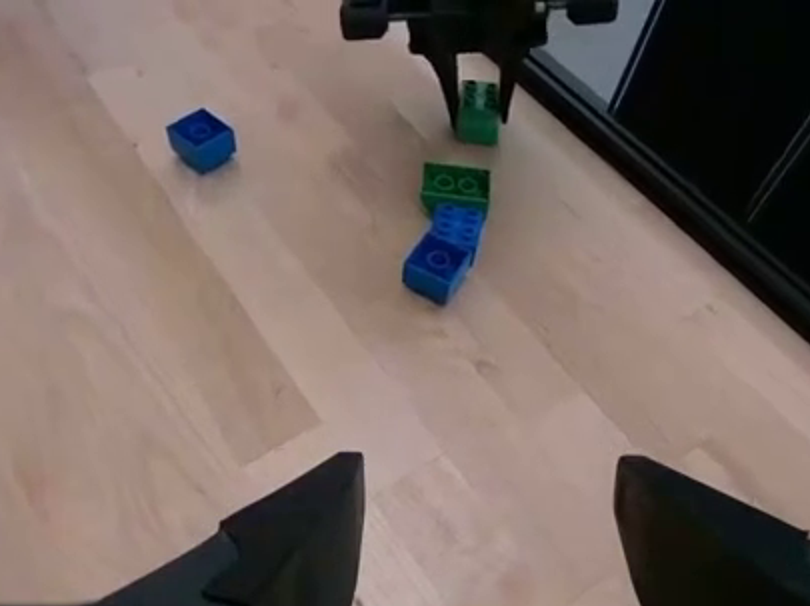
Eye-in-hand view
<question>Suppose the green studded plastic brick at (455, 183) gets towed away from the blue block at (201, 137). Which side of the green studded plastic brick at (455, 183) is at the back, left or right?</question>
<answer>left</answer>
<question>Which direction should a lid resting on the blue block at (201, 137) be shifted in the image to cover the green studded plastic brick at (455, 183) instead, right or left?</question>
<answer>right</answer>
